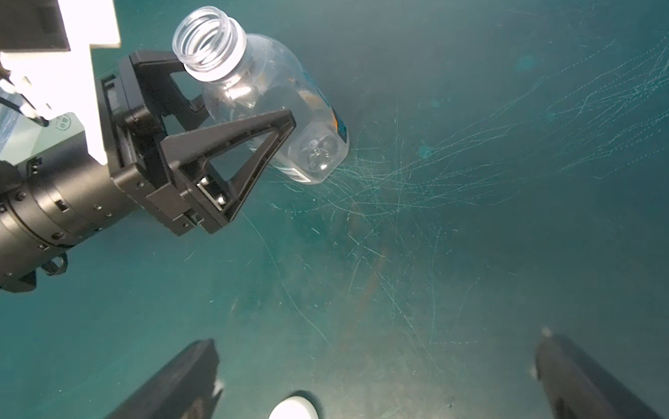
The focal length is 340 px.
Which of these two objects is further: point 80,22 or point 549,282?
point 549,282

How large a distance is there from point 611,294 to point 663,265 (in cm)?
3.9

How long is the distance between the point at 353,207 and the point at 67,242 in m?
0.198

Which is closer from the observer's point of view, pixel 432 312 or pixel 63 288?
pixel 432 312

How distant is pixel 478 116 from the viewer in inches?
11.37

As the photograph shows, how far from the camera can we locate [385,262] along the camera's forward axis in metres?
0.290

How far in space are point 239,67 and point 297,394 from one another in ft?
0.765

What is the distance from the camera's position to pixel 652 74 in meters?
0.240

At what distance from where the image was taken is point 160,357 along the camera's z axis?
35.0cm

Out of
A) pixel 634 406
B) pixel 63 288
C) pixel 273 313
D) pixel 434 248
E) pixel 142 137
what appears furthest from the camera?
pixel 63 288

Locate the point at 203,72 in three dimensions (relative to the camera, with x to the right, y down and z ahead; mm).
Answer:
(-79, -79, 210)

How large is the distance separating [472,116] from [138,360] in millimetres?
376

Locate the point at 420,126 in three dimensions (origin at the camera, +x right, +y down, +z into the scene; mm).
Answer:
(83, -74, 309)

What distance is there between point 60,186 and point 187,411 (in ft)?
0.577

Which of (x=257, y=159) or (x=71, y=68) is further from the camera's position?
(x=257, y=159)

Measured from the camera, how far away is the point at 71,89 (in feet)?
0.599

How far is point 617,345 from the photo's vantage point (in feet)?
0.705

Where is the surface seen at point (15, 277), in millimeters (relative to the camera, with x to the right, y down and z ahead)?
(-190, 36, 234)

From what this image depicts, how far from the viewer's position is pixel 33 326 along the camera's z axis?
1.391 feet

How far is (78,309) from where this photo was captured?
0.406 m

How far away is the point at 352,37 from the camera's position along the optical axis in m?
0.368

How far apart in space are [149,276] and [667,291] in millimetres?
444

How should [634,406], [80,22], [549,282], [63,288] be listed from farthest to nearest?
[63,288]
[549,282]
[80,22]
[634,406]
